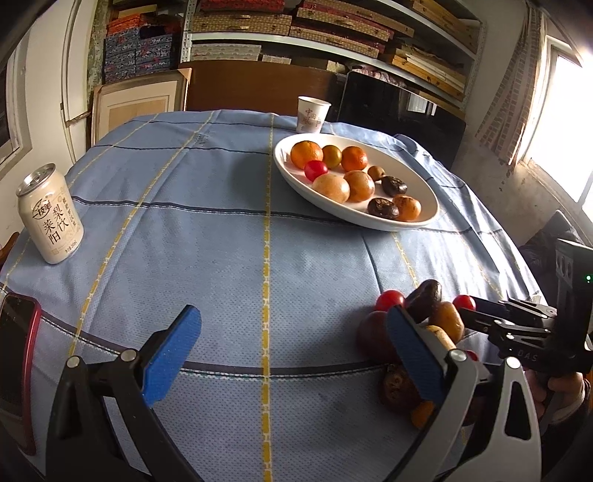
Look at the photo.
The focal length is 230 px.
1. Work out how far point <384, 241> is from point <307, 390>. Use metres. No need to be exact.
Roughly 0.19 metres in a straight line.
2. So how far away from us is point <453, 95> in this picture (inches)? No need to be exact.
I'd say 42 inches.
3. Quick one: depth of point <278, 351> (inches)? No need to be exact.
About 6 inches.
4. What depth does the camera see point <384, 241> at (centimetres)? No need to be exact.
It's about 26 centimetres away.
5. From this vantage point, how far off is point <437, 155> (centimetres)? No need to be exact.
Somewhere near 130 centimetres.
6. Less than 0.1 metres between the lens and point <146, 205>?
No.
